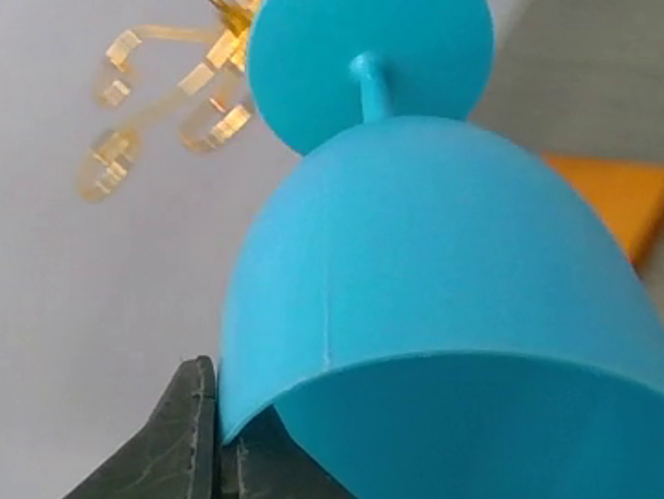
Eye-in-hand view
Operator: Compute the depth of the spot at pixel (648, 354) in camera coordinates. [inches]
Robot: roughly 4.2 inches
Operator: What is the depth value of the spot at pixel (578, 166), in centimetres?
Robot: roughly 63.1 centimetres
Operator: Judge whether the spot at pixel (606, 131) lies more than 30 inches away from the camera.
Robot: nope
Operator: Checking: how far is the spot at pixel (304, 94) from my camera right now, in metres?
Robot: roughly 0.208 metres
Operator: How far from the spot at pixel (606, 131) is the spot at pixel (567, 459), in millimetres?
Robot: roughly 559 millimetres
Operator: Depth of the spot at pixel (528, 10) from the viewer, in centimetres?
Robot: roughly 80.9 centimetres
